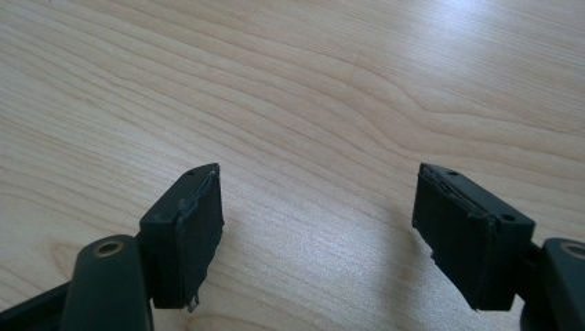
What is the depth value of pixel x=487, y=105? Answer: Around 5.5 inches.
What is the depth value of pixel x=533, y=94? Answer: Around 5.6 inches.
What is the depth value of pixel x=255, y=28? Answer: Around 6.5 inches.
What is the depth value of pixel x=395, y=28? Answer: Around 6.5 inches.
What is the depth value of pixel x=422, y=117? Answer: Around 5.3 inches.
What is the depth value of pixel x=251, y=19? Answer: Around 6.6 inches.
